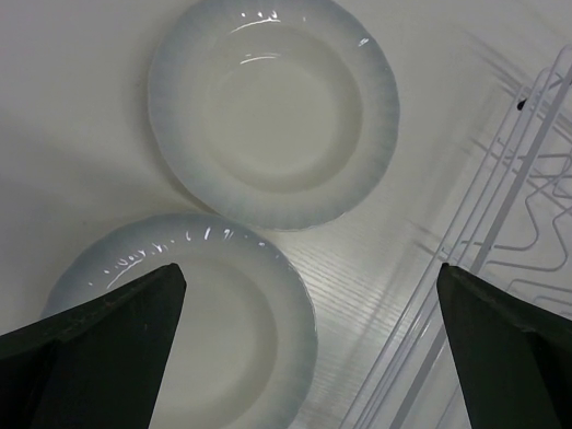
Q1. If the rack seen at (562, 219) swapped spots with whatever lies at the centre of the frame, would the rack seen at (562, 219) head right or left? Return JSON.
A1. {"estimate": "left"}

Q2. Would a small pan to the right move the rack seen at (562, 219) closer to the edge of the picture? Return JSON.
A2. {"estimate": "no"}

